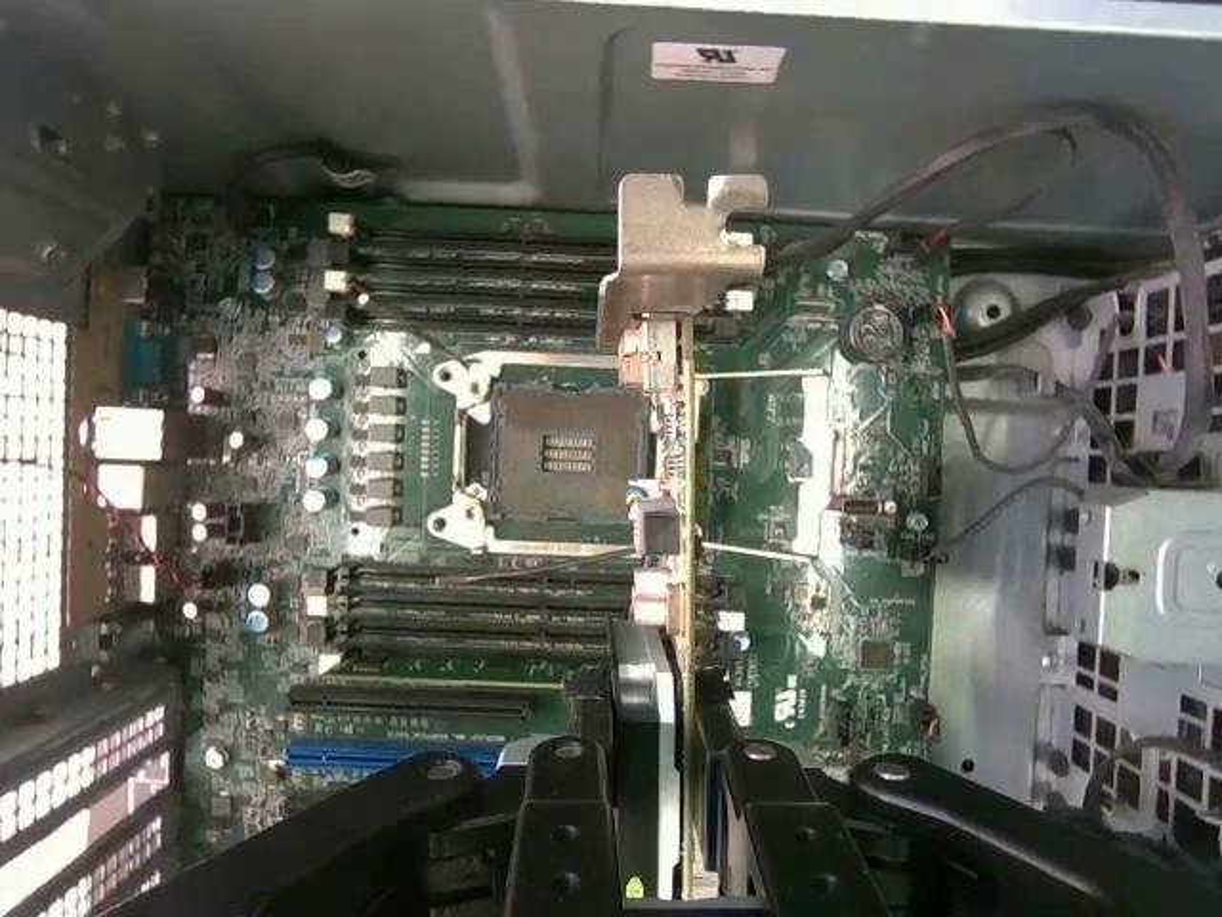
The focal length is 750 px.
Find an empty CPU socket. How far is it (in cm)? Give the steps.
Position in the image: (564, 453)
Edge pixels: (491, 452), (644, 456)
Span in the image = √((644 - 491)² + (456 - 452)²) = 153 px
Real span ≈ 5.7 cm
Depth = focal length · real span / span in the image = 750 · 5.7 / 153 = 27.9 cm
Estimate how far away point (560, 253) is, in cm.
28.0
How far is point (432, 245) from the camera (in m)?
0.279
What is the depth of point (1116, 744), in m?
0.273
